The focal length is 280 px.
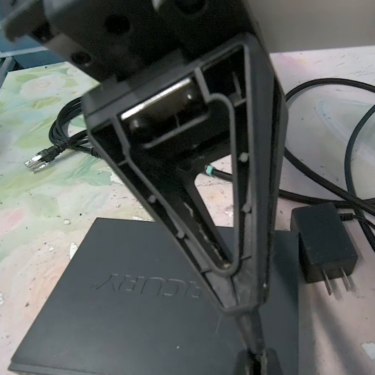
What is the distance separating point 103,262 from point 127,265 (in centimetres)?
1.8

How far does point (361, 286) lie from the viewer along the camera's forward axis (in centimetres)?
17.4

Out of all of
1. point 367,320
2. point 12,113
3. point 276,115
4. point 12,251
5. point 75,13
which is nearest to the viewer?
point 75,13

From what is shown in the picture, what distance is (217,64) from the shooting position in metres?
0.080

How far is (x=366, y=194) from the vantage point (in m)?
0.227

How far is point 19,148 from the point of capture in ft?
1.262

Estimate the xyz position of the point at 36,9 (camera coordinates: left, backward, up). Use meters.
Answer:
(0.035, -0.083, 0.041)

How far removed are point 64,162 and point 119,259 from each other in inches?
6.92

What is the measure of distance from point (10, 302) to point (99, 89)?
0.658 ft

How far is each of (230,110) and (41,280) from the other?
22.3 centimetres

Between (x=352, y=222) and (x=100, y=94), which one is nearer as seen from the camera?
(x=100, y=94)

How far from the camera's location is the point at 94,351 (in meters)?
0.171

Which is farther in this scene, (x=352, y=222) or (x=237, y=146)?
(x=352, y=222)

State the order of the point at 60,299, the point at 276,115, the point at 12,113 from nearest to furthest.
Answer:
the point at 276,115 → the point at 60,299 → the point at 12,113

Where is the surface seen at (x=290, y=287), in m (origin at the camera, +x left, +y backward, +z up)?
(-0.066, -0.165, -0.060)

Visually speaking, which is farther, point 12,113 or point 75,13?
point 12,113

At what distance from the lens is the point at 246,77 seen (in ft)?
0.254

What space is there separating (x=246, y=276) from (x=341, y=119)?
0.967 feet

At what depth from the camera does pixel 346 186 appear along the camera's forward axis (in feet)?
0.768

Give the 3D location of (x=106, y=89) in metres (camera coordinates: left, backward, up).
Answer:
(0.024, -0.099, 0.029)

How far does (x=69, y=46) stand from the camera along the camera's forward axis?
95 mm

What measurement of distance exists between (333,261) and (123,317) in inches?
5.42

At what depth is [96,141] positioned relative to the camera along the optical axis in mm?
99
